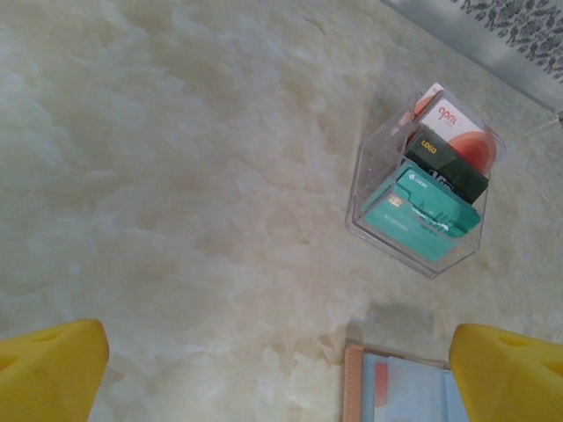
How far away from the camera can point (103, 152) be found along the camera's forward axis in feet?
0.66

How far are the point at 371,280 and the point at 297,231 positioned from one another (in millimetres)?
75

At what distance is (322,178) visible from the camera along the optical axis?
0.940ft

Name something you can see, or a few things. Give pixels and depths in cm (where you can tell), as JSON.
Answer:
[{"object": "teal card", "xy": [413, 215], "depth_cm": 28.2}, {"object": "marble-look table", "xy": [177, 176], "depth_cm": 22.2}, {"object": "clear card box", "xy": [422, 180]}, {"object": "white-and-orange card", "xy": [457, 127], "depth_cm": 28.6}, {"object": "dark green card", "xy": [444, 163], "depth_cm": 28.6}]

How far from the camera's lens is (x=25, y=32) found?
0.20 meters

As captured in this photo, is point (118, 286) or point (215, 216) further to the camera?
point (215, 216)

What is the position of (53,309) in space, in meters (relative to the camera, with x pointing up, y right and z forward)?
(-0.046, -0.107, 0.165)

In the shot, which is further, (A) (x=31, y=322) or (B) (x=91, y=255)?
(B) (x=91, y=255)

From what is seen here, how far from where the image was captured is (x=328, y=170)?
293 mm

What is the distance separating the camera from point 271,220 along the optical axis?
0.808ft

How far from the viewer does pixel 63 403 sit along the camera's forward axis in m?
0.08

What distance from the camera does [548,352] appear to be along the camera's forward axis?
0.241ft

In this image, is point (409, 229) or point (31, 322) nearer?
point (31, 322)

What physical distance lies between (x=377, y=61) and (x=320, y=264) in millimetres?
268

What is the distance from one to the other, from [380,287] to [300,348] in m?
0.09

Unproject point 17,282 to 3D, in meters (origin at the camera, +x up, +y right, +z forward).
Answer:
(-0.032, -0.122, 0.161)

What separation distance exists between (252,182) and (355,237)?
0.10 m

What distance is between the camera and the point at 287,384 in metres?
0.21
